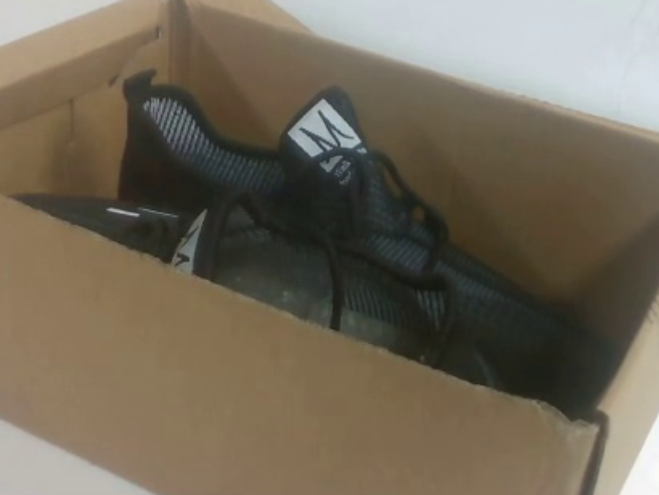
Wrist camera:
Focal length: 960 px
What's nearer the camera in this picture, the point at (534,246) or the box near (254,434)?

Measured from the camera, the closer of the point at (534,246) and the box near (254,434) is the box near (254,434).

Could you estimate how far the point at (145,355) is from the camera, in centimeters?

The distance between the lens and the point at (145,355) is 35.7 cm.

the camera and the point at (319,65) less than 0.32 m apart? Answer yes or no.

no

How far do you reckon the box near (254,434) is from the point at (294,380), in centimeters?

The point at (294,380) lies at a distance from the box near (254,434) of about 3.8 cm.

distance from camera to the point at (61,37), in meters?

From the viewpoint of this photo, the point at (61,37) is 0.497 m away.

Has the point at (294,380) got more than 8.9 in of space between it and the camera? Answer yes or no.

yes

